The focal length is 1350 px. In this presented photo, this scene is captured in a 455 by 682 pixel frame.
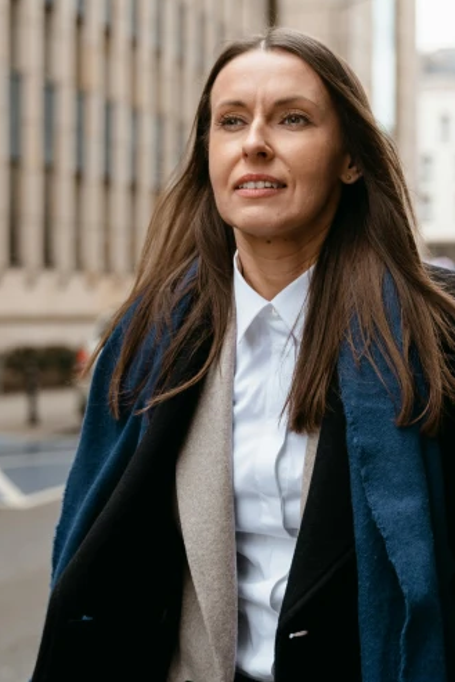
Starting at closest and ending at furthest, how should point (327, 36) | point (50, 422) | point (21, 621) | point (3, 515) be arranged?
point (21, 621), point (3, 515), point (50, 422), point (327, 36)

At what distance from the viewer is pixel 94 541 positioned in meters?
2.07

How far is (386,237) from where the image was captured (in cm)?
222

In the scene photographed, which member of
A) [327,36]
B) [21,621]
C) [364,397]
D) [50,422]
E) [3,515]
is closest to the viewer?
[364,397]

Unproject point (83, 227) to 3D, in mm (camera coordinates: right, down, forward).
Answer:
(-3797, -2994, 35627)

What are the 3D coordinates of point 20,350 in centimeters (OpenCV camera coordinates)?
(-429, 20, 2804)

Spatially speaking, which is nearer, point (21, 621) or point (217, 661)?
point (217, 661)

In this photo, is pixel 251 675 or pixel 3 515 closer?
pixel 251 675

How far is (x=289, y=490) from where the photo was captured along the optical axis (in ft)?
6.88

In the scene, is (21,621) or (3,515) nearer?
(21,621)

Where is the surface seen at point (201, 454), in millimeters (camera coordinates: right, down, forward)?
(-41, 178, 2133)

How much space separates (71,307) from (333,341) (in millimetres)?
32472

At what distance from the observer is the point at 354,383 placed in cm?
203

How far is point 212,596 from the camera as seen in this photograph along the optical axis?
6.68 feet

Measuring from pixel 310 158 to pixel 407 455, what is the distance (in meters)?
0.50

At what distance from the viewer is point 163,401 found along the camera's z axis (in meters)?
2.16

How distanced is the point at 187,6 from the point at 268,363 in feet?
137

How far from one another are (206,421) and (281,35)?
24.9 inches

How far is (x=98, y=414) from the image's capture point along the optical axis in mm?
2318

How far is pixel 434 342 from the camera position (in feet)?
6.77

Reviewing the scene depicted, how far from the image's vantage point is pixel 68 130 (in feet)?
111

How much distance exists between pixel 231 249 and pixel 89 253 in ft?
110

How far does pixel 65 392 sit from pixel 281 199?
2641 centimetres
